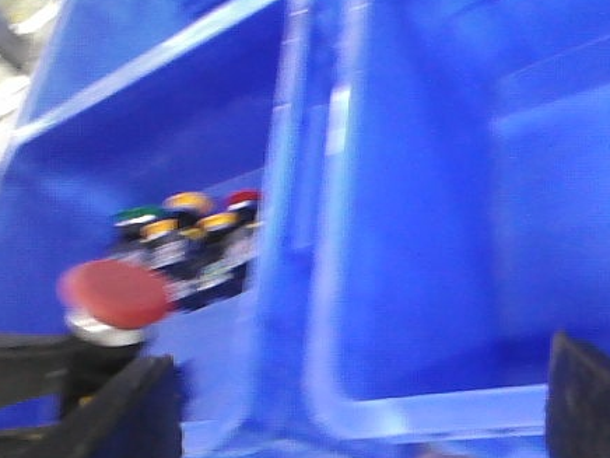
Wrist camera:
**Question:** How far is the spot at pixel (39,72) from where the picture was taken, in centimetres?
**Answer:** 78.7 centimetres

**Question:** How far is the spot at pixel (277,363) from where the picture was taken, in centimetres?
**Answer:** 36.4 centimetres

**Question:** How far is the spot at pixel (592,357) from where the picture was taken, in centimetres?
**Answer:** 10.2 centimetres

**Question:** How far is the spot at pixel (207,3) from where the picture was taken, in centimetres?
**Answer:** 94.9 centimetres

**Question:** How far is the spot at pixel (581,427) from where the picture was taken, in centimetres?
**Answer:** 10.0 centimetres

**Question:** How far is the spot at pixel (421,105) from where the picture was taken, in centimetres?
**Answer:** 43.5 centimetres

